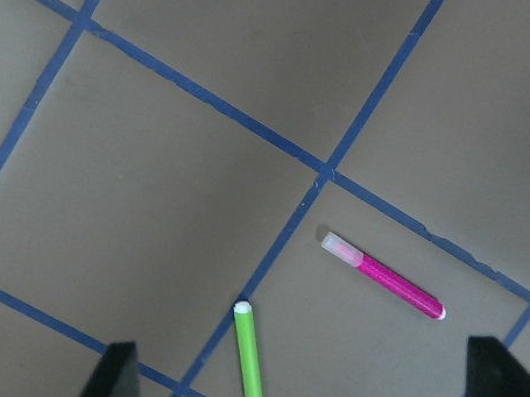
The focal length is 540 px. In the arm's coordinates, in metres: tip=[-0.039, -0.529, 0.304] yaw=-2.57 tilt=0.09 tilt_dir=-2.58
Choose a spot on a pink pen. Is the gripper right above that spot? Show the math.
Pink pen: at (361, 261)
Spot straight below the gripper: (242, 183)
Gap right in the picture ~ 0.103 m
Gap up in the picture ~ -0.071 m
Picture right, in the arm's axes = (cos(yaw), sin(yaw)) = (cos(-2.57), sin(-2.57)) = (-0.841, -0.541)
Picture up, in the arm's axes = (-sin(yaw), cos(yaw)) = (0.541, -0.841)
Move = gap right * picture right + gap up * picture up = 0.103 * (-0.841, -0.541) + (-0.071) * (0.541, -0.841) = (-0.125, 0.004) m
New position = tip + move = (-0.039, -0.529) + (-0.125, 0.004) = (-0.164, -0.525) m
Length of the move = sqrt((-0.125)**2 + 0.004**2) = 0.125 m
Lined up (within 0.02 m)? 0.125 >= 0.02, so no
